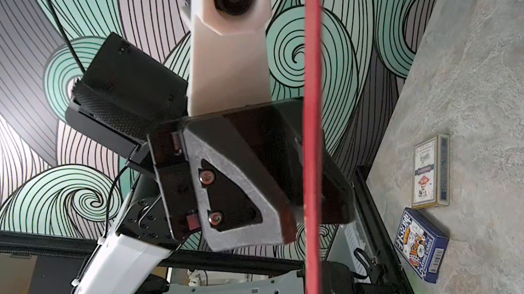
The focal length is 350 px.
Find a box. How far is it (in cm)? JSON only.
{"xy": [430, 156], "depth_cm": 46.7}
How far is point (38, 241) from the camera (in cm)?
75.2
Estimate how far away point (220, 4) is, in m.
0.170
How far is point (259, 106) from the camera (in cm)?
20.1
